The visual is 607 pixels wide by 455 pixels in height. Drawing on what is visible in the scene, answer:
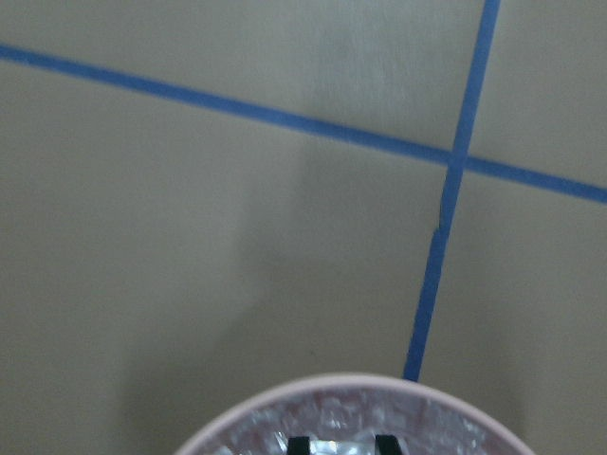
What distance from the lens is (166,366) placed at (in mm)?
274

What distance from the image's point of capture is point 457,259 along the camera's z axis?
27.7 centimetres

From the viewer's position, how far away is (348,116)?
28.5 centimetres

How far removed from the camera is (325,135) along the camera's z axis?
0.284 m

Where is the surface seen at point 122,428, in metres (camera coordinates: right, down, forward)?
(-0.112, 0.126, 0.271)

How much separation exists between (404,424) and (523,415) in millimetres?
103

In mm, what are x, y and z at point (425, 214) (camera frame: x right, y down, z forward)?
(77, -7, 279)

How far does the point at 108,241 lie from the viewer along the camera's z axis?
0.280 meters

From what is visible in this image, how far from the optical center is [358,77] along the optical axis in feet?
0.940

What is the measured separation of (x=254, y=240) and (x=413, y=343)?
0.119 m

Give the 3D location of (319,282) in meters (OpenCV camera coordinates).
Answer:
(0.009, 0.035, 0.277)

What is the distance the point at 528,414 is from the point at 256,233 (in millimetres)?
202

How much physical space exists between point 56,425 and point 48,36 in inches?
9.93

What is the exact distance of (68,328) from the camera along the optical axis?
0.276m

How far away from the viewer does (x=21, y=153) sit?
286mm

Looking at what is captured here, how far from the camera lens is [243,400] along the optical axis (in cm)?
27.1

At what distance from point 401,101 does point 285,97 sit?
7.6 centimetres

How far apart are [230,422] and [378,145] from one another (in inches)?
7.28
